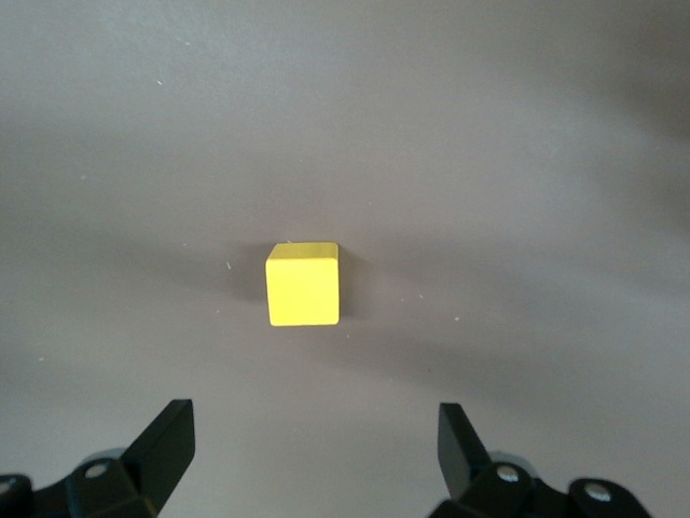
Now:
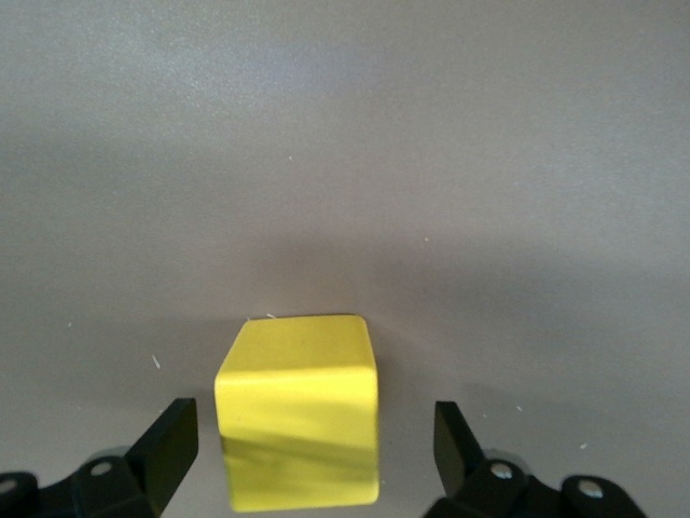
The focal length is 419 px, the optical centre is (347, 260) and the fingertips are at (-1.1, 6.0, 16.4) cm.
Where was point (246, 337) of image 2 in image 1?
[277, 249]
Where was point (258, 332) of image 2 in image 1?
[283, 248]
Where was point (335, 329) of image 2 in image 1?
[321, 246]
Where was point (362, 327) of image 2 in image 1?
[335, 246]
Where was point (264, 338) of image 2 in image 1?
[286, 249]
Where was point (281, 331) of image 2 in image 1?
[295, 247]
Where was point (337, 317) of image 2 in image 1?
[323, 242]
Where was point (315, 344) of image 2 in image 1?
[310, 251]
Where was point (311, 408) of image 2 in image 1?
[308, 273]
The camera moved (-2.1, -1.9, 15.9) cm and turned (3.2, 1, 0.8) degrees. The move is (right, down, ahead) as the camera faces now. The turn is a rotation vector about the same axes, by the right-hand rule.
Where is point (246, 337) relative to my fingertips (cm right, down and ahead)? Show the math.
In image 1: (277, 249)
Lens distortion: small
Without the rotation = (277, 249) rotated by (-3.2, -1, -0.8) degrees = (269, 273)
Parallax in y = 273 - 337 = -64 px
Pixels from centre = 273 - 260 = 13 px
Depth = (focal length * move down - pixels from centre * move ahead) / parallax = (419 * (-1.9) - 13 * 15.9) / (-64) = (-796.1 - 206.7) / (-64) = -1002.8 / (-64) = 15.7 cm
Right of the camera = (x - centre x) * depth / focal length = (246 - 347) * 15.7 / 419 = -3.8 cm
Down from the camera = (y - centre y) * depth / focal length = (337 - 260) * 15.7 / 419 = 2.9 cm
Offset = (right, down, depth) - fingertips = (-3.8, 2.9, 15.7) - (-1.1, 6.0, 16.4) = (-2.7, -3.1, -0.7) cm
If I closed now, would that point be between the fingertips? no
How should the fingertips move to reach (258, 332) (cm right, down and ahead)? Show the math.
In image 1: (283, 248)
Lens distortion: small
Without the rotation = (283, 248) rotated by (-3.2, -1, -0.8) degrees = (275, 272)
Parallax in y = 272 - 332 = -60 px
Pixels from centre = 272 - 260 = 12 px
Depth = (focal length * move down - pixels from centre * move ahead) / parallax = (419 * (-1.9) - 12 * 15.9) / (-60) = (-796.1 - 190.8) / (-60) = -986.9 / (-60) = 16.4 cm
Right of the camera = (x - centre x) * depth / focal length = (258 - 347) * 16.4 / 419 = -3.5 cm
Down from the camera = (y - centre y) * depth / focal length = (332 - 260) * 16.4 / 419 = 2.8 cm
Offset = (right, down, depth) - fingertips = (-3.5, 2.8, 16.4) - (-1.1, 6.0, 16.4) = (-2.4, -3.2, 0.0) cm
If I closed now, would that point be between the fingertips? no
